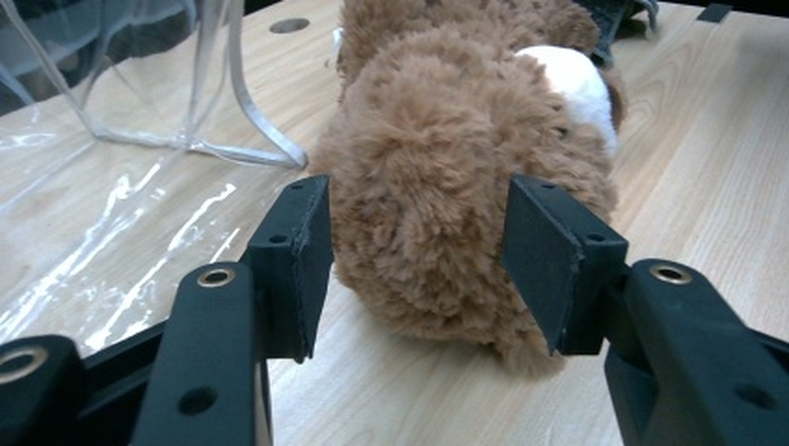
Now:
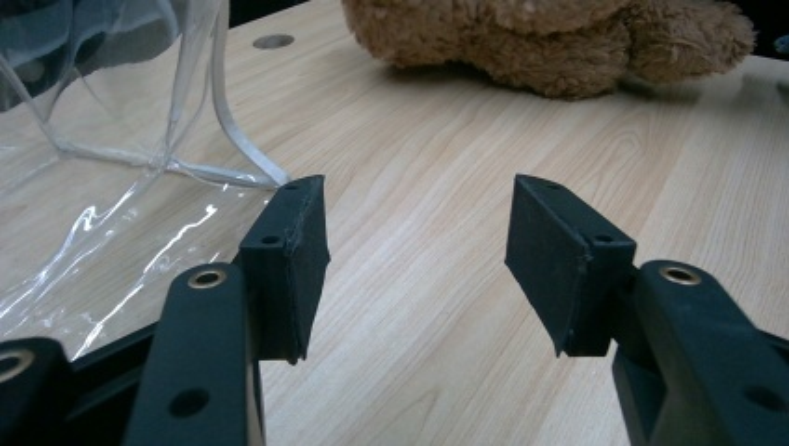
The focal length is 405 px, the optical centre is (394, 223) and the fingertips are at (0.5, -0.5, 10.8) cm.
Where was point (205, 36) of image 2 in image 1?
[222, 20]
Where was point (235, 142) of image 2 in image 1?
[254, 122]
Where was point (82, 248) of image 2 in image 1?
[117, 224]
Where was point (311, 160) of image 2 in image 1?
[327, 139]
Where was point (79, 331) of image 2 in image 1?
[116, 298]
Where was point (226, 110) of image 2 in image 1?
[245, 93]
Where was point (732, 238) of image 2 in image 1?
[741, 202]
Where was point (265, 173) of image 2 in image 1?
[283, 151]
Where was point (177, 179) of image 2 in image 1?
[202, 158]
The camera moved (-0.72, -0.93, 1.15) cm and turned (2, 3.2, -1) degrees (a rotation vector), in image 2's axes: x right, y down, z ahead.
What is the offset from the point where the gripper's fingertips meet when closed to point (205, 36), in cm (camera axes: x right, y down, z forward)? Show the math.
Same point in image 1: (222, 20)
Lens distortion: small
With the camera's turn undone = (222, 20) rotated by (-2, -3.2, 1) degrees = (201, 29)
Disparity in y = 29 - 36 = -7 px, too small to triangulate
Depth by eye ≈ 21.3 cm
Right of the camera = (x - centre x) * depth / focal length = (205 - 394) * 21.3 / 405 = -9.9 cm
Down from the camera = (y - centre y) * depth / focal length = (36 - 223) * 21.3 / 405 = -9.8 cm
Offset = (right, down, depth) - fingertips = (-9.9, -9.8, 21.3) - (0.5, -0.5, 10.8) = (-10.4, -9.3, 10.5) cm
Is that point where the fingertips would close? no
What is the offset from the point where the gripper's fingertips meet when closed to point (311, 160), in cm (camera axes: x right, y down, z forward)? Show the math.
Same point in image 1: (327, 139)
Lens distortion: small
With the camera's turn undone = (327, 139) rotated by (-2, -3.2, 1) degrees = (305, 151)
Disparity in y = 151 - 160 = -9 px, too small to triangulate
Depth by eye ≈ 30.3 cm
Right of the camera = (x - centre x) * depth / focal length = (311 - 394) * 30.3 / 405 = -6.2 cm
Down from the camera = (y - centre y) * depth / focal length = (160 - 223) * 30.3 / 405 = -4.7 cm
Offset = (right, down, depth) - fingertips = (-6.2, -4.7, 30.3) - (0.5, -0.5, 10.8) = (-6.7, -4.2, 19.5) cm
Is that point where the fingertips would close? no
